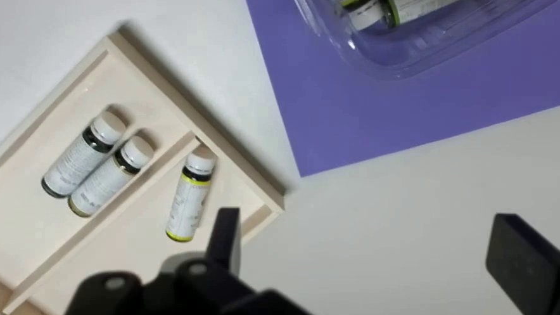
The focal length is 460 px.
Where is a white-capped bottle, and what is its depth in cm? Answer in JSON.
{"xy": [113, 174], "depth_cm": 35.6}
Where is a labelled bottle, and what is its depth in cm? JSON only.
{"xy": [88, 151], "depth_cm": 34.8}
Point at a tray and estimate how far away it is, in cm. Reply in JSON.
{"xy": [0, 255], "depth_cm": 40.4}
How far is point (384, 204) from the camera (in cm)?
39.7
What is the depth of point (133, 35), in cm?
33.4
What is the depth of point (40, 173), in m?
0.376
